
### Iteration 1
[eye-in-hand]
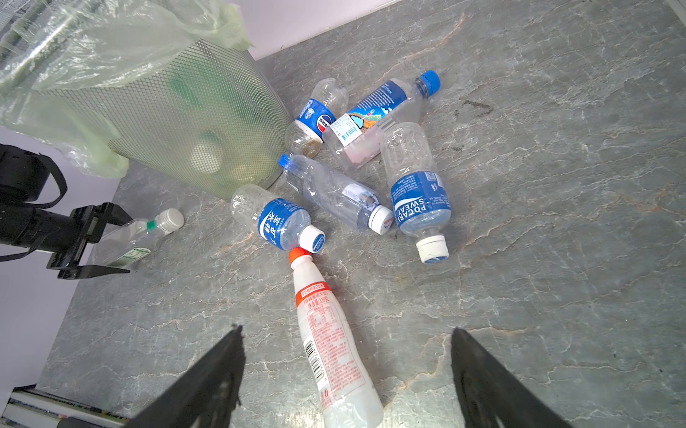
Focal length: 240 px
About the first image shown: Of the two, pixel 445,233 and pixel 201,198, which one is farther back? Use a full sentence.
Of pixel 445,233 and pixel 201,198, the one farther from the camera is pixel 201,198.

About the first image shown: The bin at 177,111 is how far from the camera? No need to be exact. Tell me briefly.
The bin at 177,111 sits 280 mm from the camera.


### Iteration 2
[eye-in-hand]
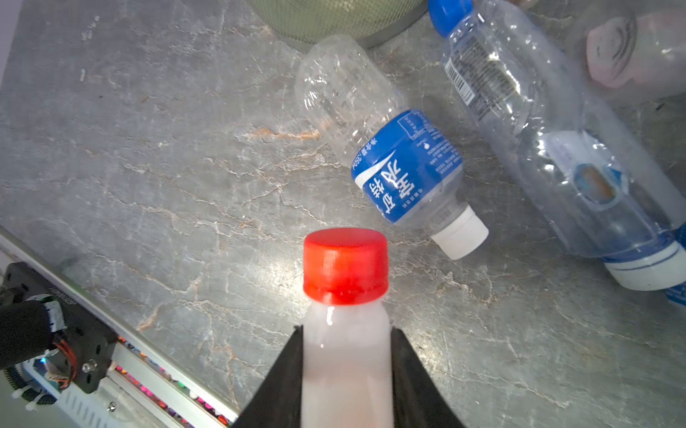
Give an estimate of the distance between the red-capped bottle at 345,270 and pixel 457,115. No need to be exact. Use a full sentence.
The real-world distance between the red-capped bottle at 345,270 and pixel 457,115 is approximately 173 mm.

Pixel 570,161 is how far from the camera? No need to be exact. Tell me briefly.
Pixel 570,161 sits 133 mm from the camera.

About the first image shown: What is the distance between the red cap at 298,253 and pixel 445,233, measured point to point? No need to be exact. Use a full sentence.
From the red cap at 298,253 to pixel 445,233 it is 194 mm.

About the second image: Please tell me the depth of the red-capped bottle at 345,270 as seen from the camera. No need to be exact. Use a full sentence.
Measured from the camera, the red-capped bottle at 345,270 is 73 mm away.


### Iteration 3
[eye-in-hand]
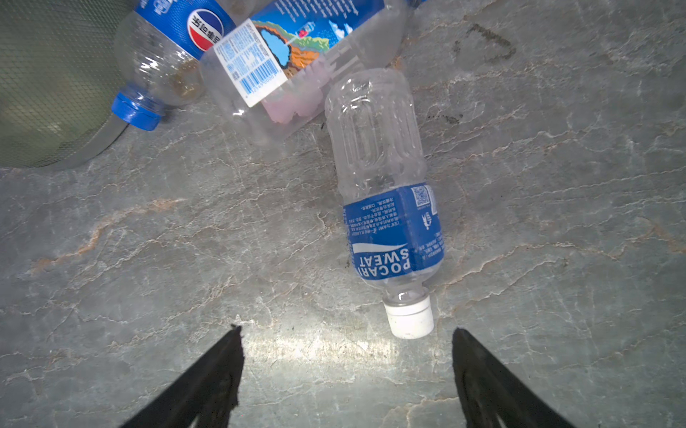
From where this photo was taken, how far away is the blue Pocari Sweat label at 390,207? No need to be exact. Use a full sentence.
The z-distance from the camera to the blue Pocari Sweat label at 390,207 is 140 mm.

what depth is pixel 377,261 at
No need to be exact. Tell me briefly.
Judging by eye, pixel 377,261 is 144 mm from the camera.

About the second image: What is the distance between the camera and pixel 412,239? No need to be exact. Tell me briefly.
Pixel 412,239 lies at roughly 199 mm from the camera.

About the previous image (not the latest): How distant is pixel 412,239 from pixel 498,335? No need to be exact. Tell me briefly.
distance from pixel 498,335 to pixel 412,239 is roughly 91 mm

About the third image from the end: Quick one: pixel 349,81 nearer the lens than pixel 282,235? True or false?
False.

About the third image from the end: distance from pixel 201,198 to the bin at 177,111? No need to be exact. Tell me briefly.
Straight-line distance, pixel 201,198 to the bin at 177,111: 261 mm.

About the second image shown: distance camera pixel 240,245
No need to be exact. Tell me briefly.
The z-distance from the camera to pixel 240,245 is 241 mm.

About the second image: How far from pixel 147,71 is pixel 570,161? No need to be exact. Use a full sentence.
A string stretched from pixel 570,161 to pixel 147,71 would measure 405 mm.

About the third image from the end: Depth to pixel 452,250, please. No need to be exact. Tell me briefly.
The camera is separated from pixel 452,250 by 290 mm.

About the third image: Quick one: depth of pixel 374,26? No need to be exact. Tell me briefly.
Looking through the camera, pixel 374,26 is about 151 mm away.

